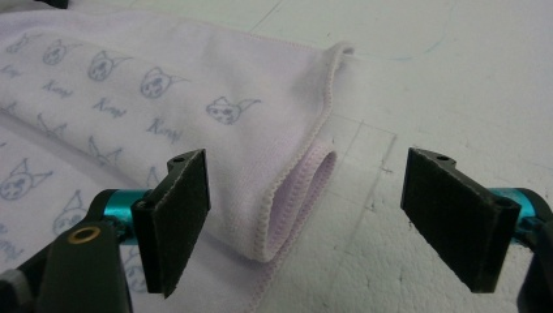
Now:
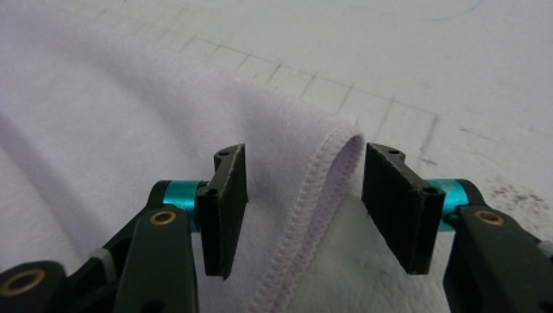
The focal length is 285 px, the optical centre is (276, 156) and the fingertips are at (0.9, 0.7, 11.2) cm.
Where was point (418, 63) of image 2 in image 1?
[383, 93]
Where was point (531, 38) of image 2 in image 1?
[473, 74]
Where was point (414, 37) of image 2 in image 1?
[382, 73]
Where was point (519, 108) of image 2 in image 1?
[460, 130]
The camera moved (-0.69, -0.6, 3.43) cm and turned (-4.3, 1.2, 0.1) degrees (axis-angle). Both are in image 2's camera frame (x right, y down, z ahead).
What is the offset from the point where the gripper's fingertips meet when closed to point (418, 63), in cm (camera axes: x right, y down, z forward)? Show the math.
In image 1: (383, 93)
Lens distortion: small
With the camera's turn undone = (383, 93) rotated by (4.3, -1.2, -0.1) degrees = (378, 71)
Shift in x = 378 - 418 = -40 px
Pixels from centre = 378 - 276 = 102 px
Depth = (focal length × move right - pixels from centre × move ahead) / shift = (285 × (-0.69) - 102 × 3.43) / (-40) = (-196.65 - 349.86) / (-40) = -546.51 / (-40) = 13.7 cm
Right of the camera = (x - centre x) × depth / focal length = (418 - 276) × 13.7 / 285 = 6.8 cm
Down from the camera = (y - centre y) × depth / focal length = (63 - 156) × 13.7 / 285 = -4.5 cm
Offset = (right, down, depth) - fingertips = (6.8, -4.5, 13.7) - (0.9, 0.7, 11.2) = (5.9, -5.2, 2.5) cm
Would the fingertips close on that exact spot? no
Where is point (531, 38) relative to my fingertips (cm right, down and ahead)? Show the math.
In image 1: (473, 74)
Lens distortion: small
With the camera's turn undone = (473, 74) rotated by (4.3, -1.2, -0.1) degrees = (469, 51)
Shift in x = 469 - 531 = -62 px
Pixels from centre = 469 - 276 = 193 px
Depth = (focal length × move right - pixels from centre × move ahead) / shift = (285 × (-0.69) - 193 × 3.43) / (-62) = (-196.65 - 661.99) / (-62) = -858.64 / (-62) = 13.8 cm
Right of the camera ≈ 12.5 cm
Down from the camera ≈ -5.8 cm
Offset = (right, down, depth) - fingertips = (12.5, -5.8, 13.8) - (0.9, 0.7, 11.2) = (11.6, -6.5, 2.6) cm
Would the fingertips close on that exact spot? no
